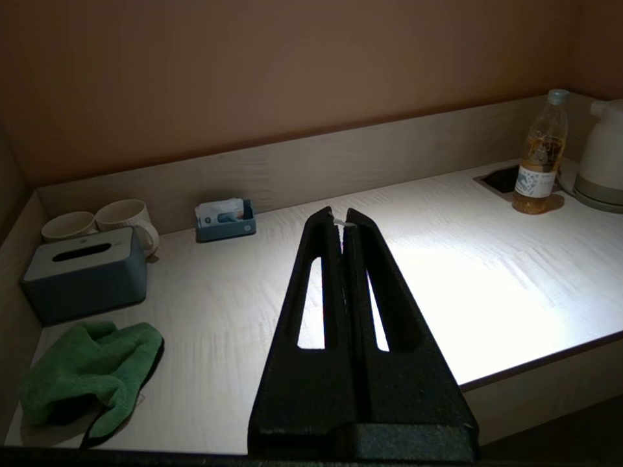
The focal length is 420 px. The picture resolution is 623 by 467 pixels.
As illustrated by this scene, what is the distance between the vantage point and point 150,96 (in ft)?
2.442

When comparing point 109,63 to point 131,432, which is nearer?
point 131,432

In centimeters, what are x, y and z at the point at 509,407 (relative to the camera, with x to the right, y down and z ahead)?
(27.2, 23.9, 57.7)

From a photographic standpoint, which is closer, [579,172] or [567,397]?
[567,397]

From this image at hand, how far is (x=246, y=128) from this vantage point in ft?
2.738

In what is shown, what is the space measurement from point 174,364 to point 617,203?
0.840 meters

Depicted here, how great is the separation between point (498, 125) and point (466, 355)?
2.127 ft

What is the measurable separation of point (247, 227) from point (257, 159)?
0.463 feet

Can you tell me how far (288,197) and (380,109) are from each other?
273mm

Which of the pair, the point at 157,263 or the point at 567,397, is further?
the point at 157,263

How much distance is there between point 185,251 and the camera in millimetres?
812

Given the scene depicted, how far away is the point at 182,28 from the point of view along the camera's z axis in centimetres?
70.7

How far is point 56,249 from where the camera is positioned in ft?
2.217

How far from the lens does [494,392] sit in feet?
1.788

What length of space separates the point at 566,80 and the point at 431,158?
400 millimetres

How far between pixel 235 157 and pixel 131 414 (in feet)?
1.654

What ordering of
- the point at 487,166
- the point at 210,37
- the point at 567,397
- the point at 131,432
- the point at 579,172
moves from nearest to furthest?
the point at 131,432 < the point at 567,397 < the point at 210,37 < the point at 579,172 < the point at 487,166

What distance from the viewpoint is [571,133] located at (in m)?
1.031

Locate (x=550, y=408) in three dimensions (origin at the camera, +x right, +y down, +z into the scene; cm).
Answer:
(35.1, 25.7, 61.7)

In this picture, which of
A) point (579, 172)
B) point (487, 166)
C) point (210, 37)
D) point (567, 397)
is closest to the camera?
point (567, 397)

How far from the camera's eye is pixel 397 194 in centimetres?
94.7

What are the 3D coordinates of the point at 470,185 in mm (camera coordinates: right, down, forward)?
(359, -107, 955)

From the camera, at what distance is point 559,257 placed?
71.6 centimetres
